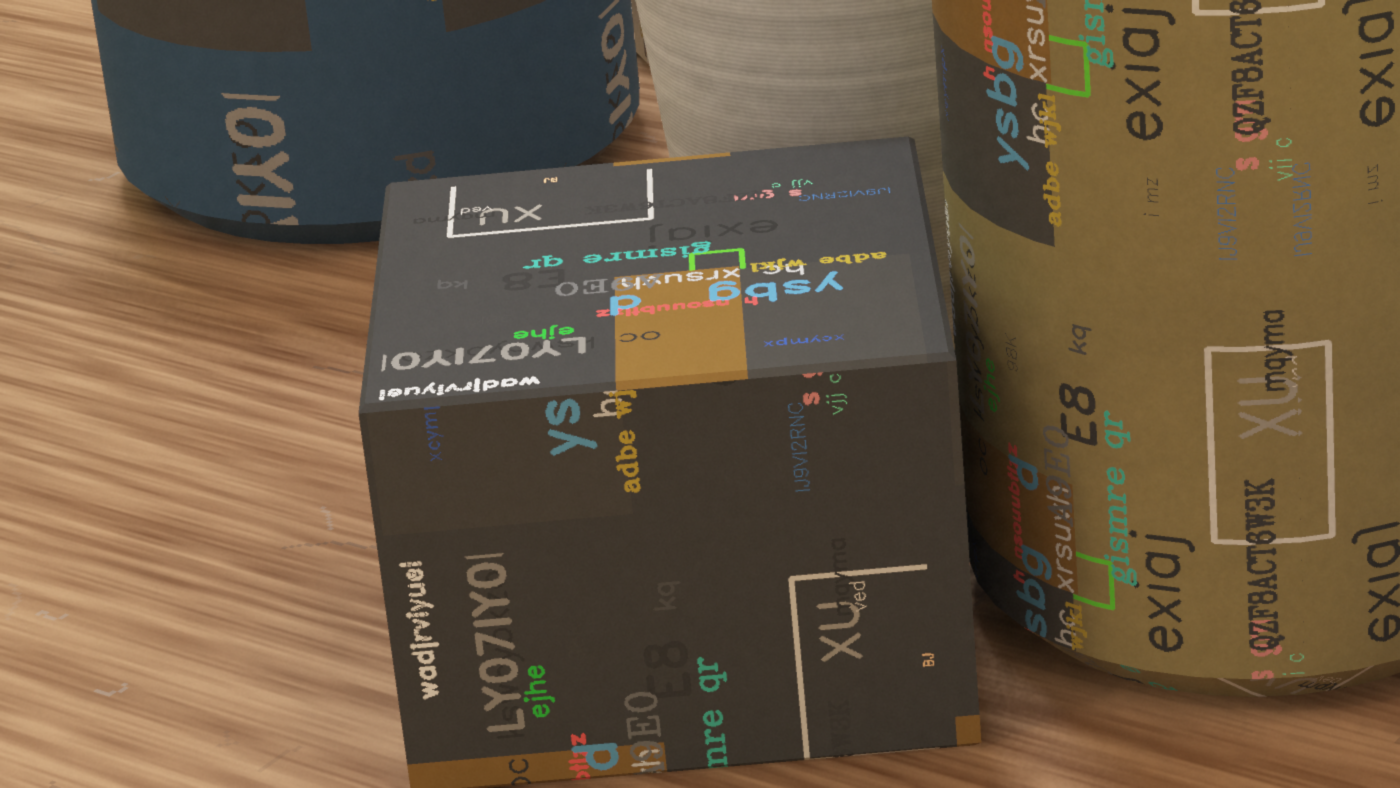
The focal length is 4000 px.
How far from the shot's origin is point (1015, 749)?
47.6 centimetres

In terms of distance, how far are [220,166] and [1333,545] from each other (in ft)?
0.731

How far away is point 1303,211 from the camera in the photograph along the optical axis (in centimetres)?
44.8

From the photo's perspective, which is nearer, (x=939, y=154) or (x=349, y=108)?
(x=939, y=154)

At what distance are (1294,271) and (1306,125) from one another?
0.058 feet

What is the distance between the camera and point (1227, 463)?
46.2 cm

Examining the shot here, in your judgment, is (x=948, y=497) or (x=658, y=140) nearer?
(x=948, y=497)

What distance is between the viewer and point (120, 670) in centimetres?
51.3

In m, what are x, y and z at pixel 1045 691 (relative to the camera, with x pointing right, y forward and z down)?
(0.042, 0.488, 0.036)

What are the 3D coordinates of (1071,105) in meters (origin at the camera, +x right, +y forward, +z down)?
(0.042, 0.450, -0.032)

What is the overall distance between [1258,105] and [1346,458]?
4.6 centimetres

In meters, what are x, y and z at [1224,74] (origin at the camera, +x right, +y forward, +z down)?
(0.058, 0.441, -0.035)

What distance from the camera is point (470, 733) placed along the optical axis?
1.557ft

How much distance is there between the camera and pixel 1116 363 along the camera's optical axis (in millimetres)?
462

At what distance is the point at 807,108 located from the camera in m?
0.534

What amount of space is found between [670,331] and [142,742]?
8.8cm

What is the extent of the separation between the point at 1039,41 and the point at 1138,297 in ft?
0.104

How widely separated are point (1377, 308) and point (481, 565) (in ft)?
0.351

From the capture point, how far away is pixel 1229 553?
1.534ft

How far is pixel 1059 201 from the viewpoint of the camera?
457mm

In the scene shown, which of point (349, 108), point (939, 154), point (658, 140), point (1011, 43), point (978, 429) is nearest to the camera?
point (1011, 43)

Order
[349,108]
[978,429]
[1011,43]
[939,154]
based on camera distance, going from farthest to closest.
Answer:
[349,108] > [939,154] > [978,429] > [1011,43]

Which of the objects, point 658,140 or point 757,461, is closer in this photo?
point 757,461
